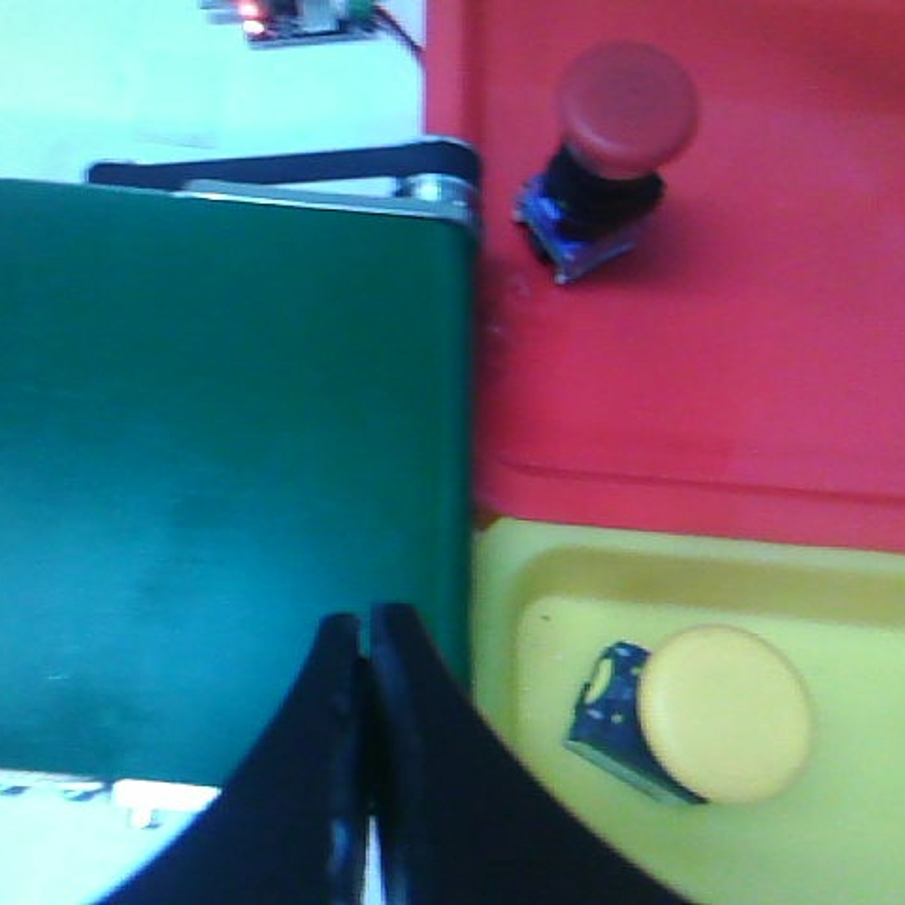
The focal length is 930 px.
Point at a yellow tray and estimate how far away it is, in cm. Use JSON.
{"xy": [870, 828], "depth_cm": 27.0}
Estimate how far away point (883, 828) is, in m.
0.270
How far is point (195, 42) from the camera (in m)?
0.357
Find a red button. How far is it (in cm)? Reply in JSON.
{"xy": [626, 98], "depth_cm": 25.7}
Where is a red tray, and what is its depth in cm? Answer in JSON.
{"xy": [756, 376], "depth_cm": 31.5}
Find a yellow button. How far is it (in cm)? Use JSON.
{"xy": [724, 702], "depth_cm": 20.6}
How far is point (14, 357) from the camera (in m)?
0.234
